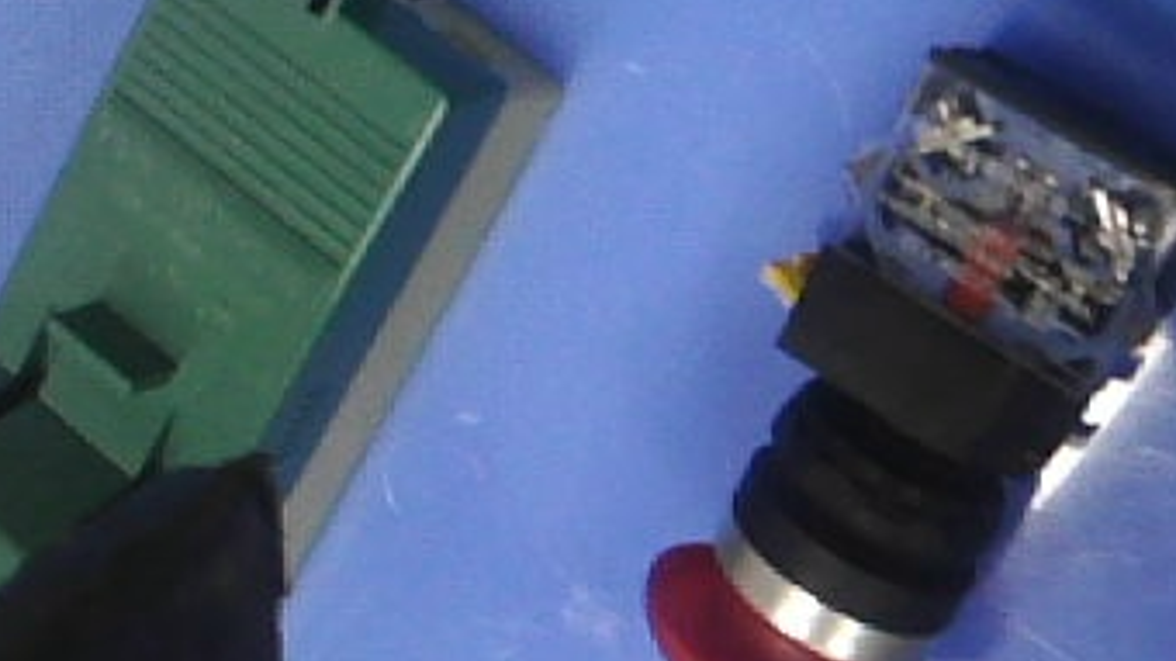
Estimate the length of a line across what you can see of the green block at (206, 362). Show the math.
Real span ≈ 5.3 cm
Endpoints: (24, 243), (359, 463)
Apparent span = √((359 - 24)² + (463 - 243)²) = 401 px
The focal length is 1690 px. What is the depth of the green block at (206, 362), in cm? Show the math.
Distance = focal length · real span / apparent span = 1690 · 5.3 / 401 = 22.3 cm
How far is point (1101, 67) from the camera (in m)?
0.202
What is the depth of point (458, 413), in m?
0.239
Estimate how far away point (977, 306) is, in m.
0.180
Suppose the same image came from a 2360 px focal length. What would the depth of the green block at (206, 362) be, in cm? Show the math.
Distance = focal length · real span / apparent span = 2360 · 5.3 / 401 = 31.2 cm
